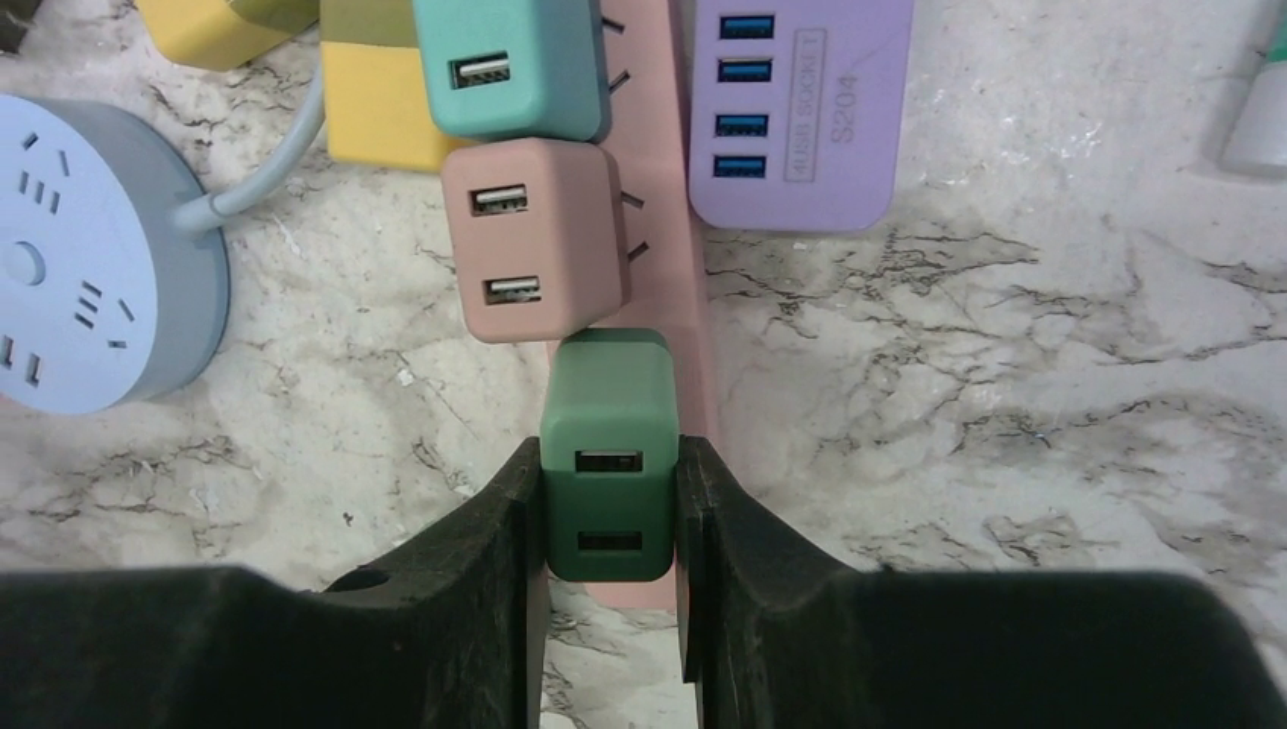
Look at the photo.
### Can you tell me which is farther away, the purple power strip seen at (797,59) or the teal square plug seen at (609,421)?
The purple power strip

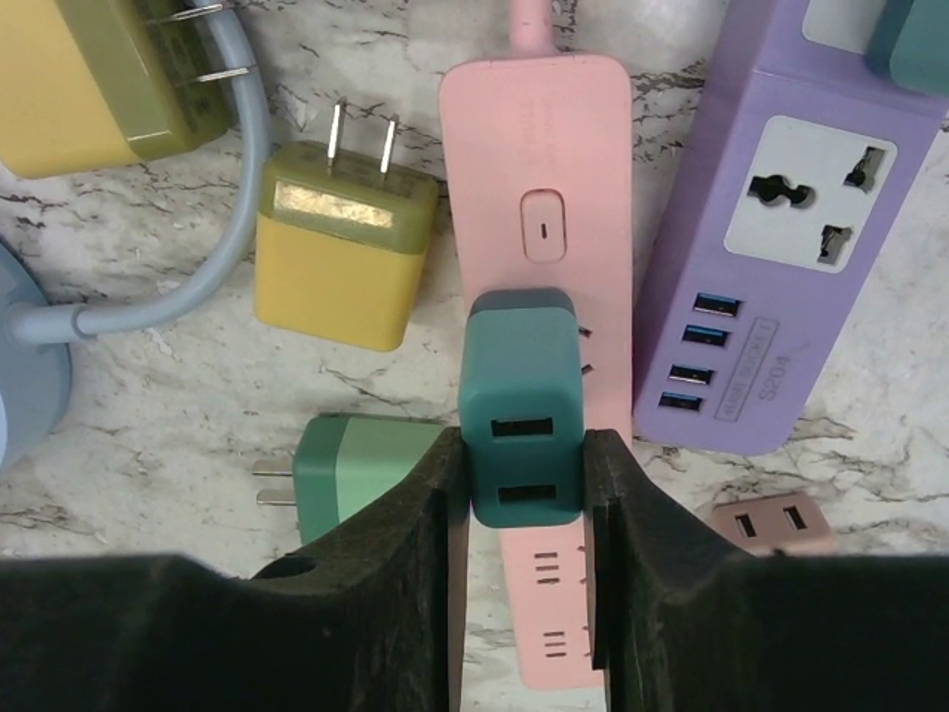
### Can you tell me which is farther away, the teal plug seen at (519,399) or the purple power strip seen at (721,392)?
The purple power strip

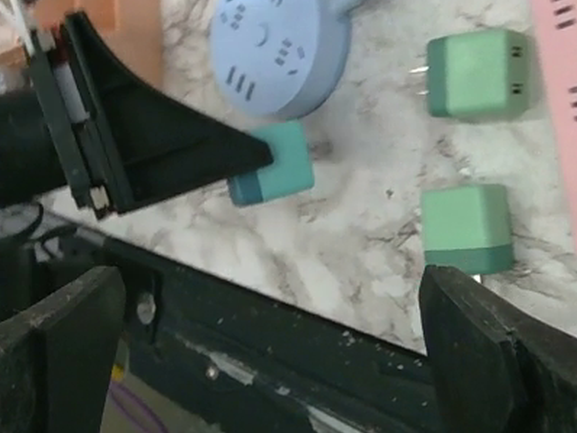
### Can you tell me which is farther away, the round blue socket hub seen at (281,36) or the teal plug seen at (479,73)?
The round blue socket hub

